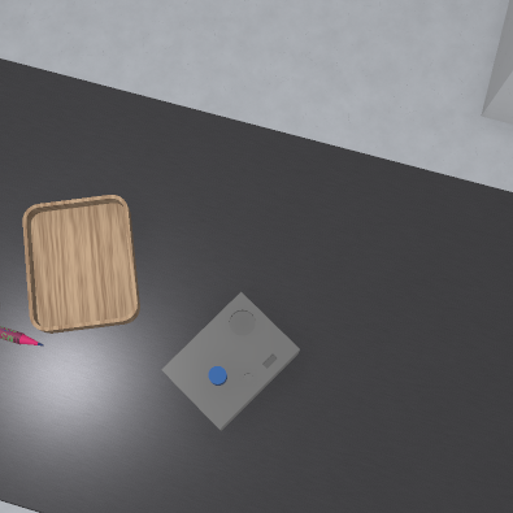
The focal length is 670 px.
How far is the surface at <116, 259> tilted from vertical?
90°
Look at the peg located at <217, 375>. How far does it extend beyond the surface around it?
23 millimeters
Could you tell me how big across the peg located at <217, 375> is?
21 millimeters
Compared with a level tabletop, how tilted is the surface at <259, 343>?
0°
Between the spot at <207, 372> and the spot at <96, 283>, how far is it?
194 millimeters
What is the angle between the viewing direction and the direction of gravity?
16°
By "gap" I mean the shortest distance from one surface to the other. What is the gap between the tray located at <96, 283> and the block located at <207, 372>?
79 millimeters
